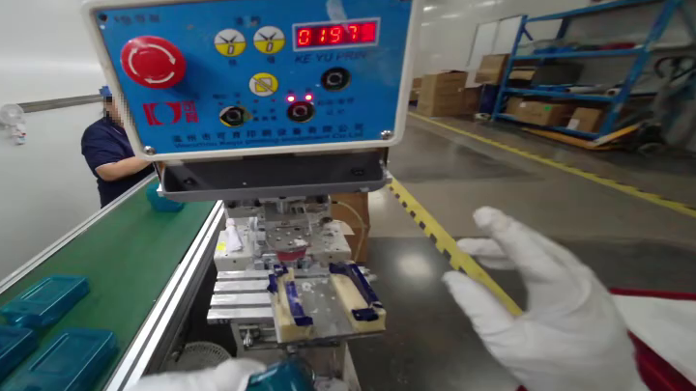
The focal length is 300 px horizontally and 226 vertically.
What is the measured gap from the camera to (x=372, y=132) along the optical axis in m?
0.242

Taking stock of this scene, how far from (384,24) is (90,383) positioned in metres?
0.651

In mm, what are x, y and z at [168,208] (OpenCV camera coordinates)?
(-591, 61, 897)

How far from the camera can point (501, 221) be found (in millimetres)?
224

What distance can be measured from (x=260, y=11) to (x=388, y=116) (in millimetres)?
128

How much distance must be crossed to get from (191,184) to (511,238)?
0.859 feet

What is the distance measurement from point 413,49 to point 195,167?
0.223m

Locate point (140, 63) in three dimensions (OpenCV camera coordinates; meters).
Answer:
(-0.121, -0.105, 0.147)

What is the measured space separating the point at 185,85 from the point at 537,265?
26.8cm

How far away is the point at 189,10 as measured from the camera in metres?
0.156

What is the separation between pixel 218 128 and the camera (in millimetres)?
208

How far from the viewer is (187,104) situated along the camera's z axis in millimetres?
191

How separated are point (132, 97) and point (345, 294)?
460 millimetres

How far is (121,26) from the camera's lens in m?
0.148

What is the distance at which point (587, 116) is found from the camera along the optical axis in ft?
16.607

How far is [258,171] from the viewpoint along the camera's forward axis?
0.959 feet

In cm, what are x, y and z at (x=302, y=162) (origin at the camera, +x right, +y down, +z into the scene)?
(-4.5, -4.3, 29.7)

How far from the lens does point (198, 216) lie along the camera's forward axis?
90.0cm
